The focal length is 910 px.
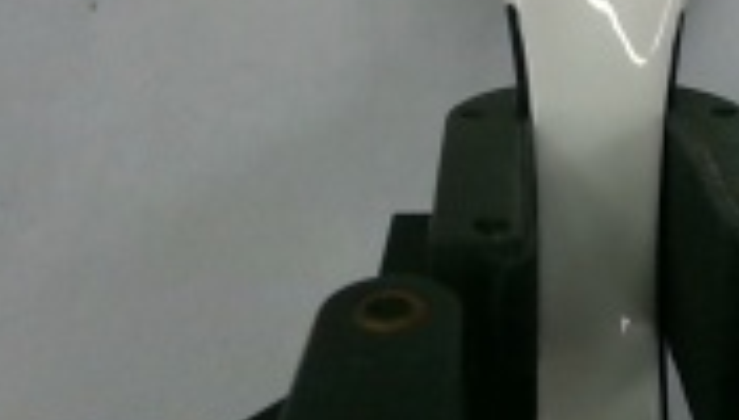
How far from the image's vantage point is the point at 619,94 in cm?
8.7

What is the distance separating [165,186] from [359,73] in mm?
30

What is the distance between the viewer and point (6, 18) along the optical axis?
0.128 meters

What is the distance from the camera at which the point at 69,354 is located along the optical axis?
13.2 centimetres

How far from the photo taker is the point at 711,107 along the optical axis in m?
0.089

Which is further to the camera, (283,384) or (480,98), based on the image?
(283,384)

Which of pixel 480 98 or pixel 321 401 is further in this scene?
pixel 480 98

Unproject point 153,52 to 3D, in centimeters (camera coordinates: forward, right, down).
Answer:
(12.7, -2.8, -2.1)

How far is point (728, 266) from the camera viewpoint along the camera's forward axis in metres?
0.071

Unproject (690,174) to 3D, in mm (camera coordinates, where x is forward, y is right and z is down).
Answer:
(81, 29, -3)

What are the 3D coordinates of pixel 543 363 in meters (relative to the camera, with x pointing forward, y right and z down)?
(0.095, 0.018, 0.016)

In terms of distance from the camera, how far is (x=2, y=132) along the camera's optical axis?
0.427 feet

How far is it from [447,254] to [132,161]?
0.067 metres

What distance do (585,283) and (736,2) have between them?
51 millimetres

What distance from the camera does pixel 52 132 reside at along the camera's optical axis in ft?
0.425

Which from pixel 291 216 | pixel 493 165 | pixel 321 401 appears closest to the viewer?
pixel 321 401

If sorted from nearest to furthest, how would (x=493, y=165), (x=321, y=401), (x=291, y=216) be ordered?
(x=321, y=401), (x=493, y=165), (x=291, y=216)

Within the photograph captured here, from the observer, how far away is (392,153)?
124 mm

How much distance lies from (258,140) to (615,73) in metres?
0.055

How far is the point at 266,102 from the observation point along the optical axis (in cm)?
12.5

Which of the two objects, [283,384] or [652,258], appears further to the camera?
[283,384]

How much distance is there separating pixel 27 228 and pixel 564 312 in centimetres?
7.6
